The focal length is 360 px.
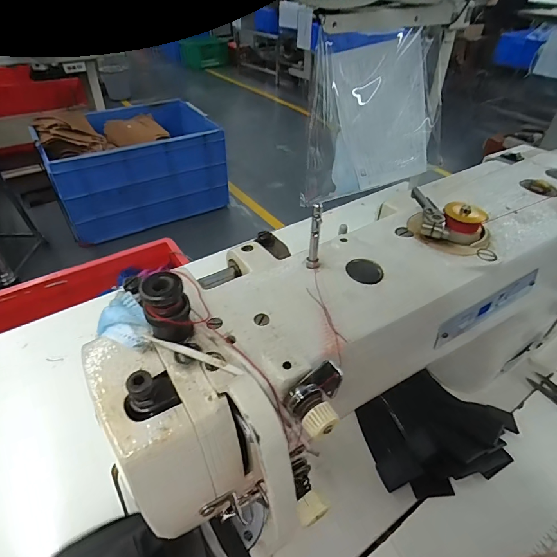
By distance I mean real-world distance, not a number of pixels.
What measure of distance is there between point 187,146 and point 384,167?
5.395 ft

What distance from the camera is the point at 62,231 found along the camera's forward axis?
2.071 meters

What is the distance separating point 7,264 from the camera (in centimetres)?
170.1

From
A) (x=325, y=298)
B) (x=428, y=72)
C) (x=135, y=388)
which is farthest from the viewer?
(x=428, y=72)

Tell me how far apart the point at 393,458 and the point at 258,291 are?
0.798ft

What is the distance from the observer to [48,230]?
209.4 centimetres

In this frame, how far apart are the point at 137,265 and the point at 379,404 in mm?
918

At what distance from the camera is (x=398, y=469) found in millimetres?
328

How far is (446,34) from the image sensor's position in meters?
0.564

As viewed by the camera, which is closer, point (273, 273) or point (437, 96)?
point (273, 273)

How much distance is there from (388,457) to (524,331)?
0.231 m

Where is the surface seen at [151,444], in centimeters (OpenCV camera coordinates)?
(-4.8, 6.3, 13.8)

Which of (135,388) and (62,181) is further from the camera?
(62,181)

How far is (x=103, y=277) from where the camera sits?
1080 millimetres

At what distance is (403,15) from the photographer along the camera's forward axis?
0.504 m

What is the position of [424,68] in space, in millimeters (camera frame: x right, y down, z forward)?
(234, -337, 585)

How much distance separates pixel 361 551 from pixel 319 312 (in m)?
0.230

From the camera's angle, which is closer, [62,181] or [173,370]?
[173,370]

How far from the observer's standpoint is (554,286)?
1.240ft

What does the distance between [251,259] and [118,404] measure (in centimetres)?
10.9

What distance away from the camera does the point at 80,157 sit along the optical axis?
175.6 centimetres

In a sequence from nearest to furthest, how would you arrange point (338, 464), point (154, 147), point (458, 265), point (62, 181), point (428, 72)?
1. point (458, 265)
2. point (338, 464)
3. point (428, 72)
4. point (62, 181)
5. point (154, 147)

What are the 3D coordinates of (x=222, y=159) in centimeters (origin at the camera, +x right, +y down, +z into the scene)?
(-32.8, -70.3, 215.0)
